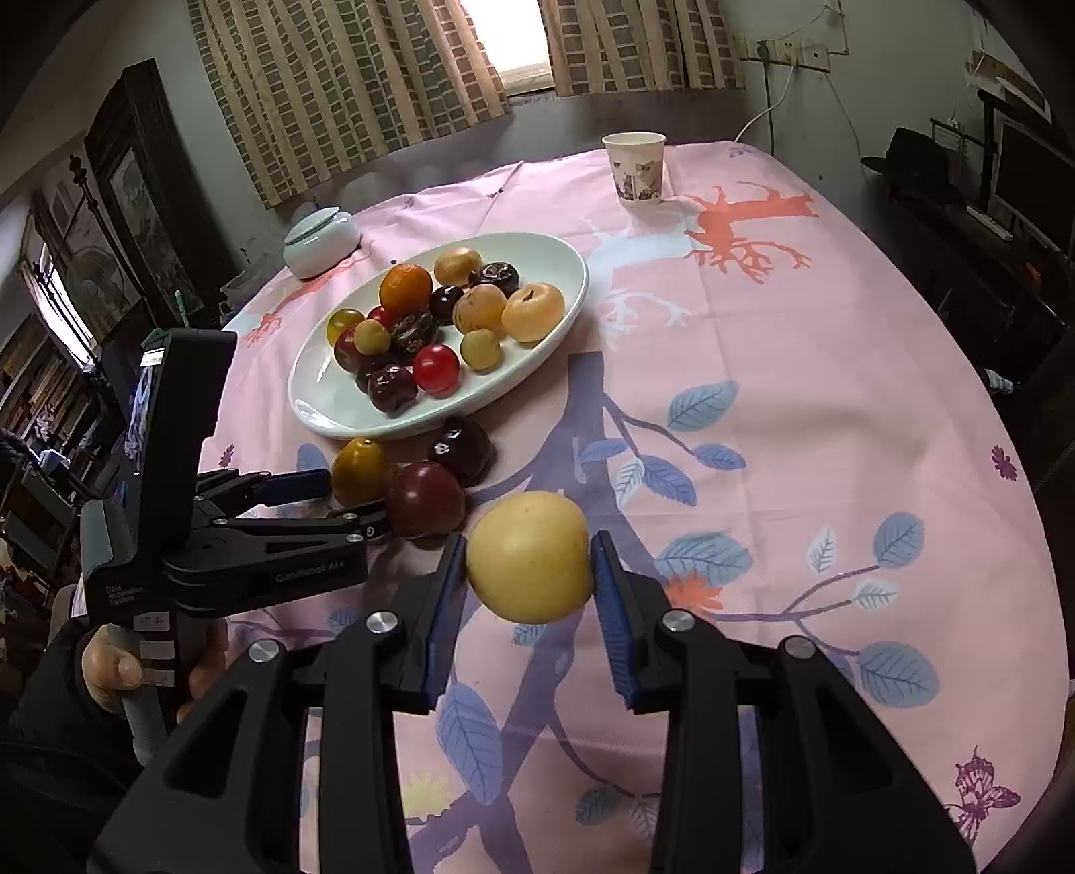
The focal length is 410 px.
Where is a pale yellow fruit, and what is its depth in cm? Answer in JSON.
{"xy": [531, 555], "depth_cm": 10.5}
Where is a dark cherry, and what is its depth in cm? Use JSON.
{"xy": [464, 448], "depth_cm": 21.7}
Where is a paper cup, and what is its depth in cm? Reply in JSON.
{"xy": [635, 165], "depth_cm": 37.0}
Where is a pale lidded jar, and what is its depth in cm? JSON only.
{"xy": [321, 239], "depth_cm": 53.5}
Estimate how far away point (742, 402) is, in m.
0.202
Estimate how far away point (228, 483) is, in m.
0.184
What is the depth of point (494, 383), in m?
0.222
